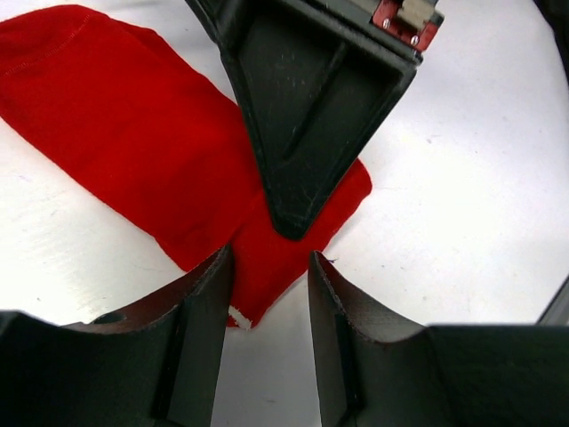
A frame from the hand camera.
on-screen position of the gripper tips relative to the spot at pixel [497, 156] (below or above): below
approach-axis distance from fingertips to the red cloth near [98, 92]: 73 millimeters
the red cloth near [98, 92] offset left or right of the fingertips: left 87 millimeters
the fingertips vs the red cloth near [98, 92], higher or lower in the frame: lower
